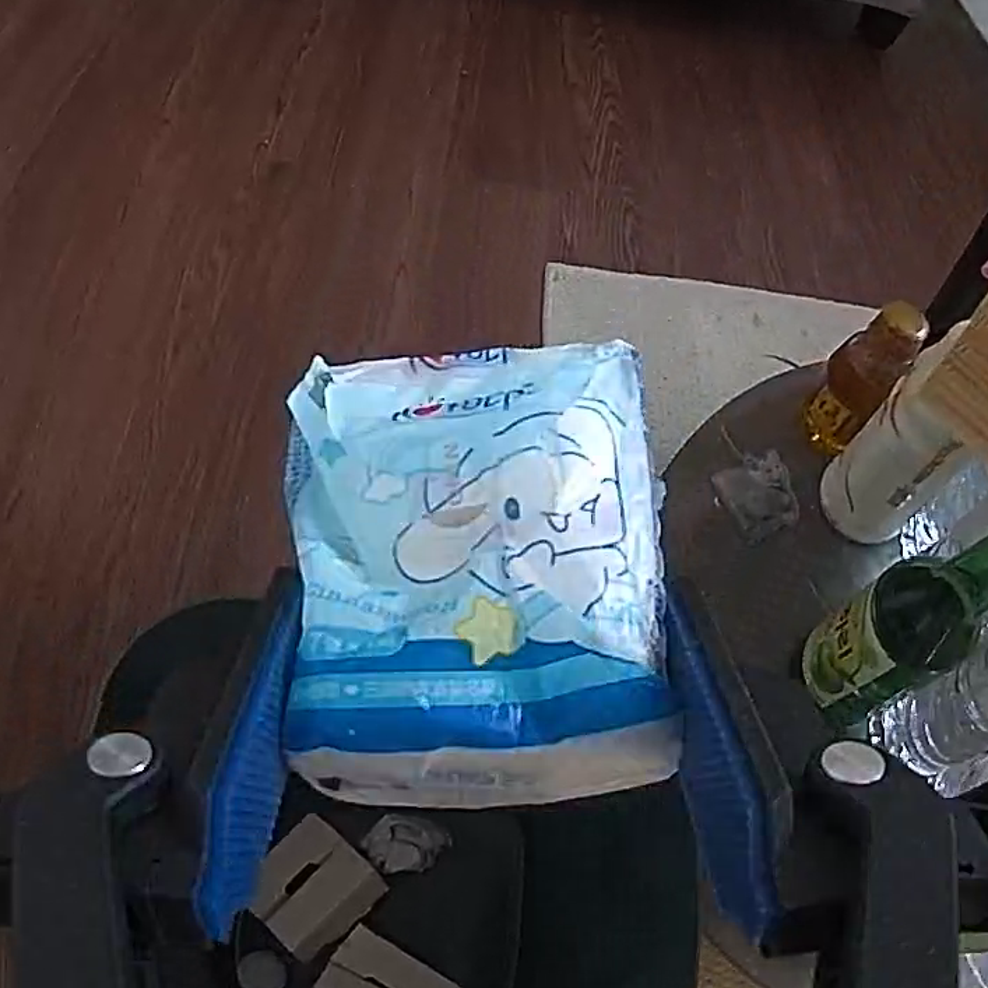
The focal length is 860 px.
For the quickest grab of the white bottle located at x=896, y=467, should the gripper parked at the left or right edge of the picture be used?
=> right
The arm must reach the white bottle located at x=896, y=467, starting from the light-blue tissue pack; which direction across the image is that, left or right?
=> right
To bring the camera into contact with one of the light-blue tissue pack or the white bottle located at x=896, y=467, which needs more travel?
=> the white bottle
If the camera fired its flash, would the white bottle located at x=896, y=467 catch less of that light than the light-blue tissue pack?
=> yes
